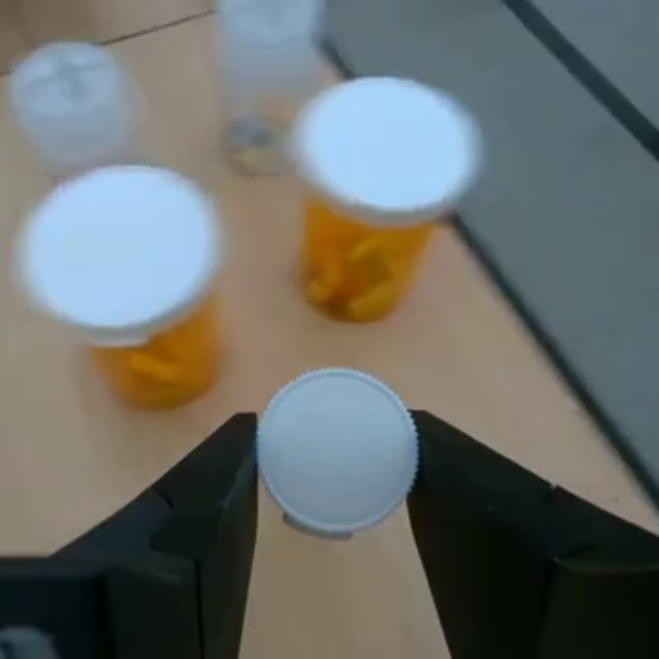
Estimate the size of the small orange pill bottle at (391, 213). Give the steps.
Real size ≈ 7.0 cm
Edge pixels: (382, 78), (397, 303)
Size in pixels = √((397 − 382)² + (303 − 78)²) = 225 px
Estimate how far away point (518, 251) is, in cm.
126.4
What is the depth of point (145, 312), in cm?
12.6
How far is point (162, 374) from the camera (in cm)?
16.4
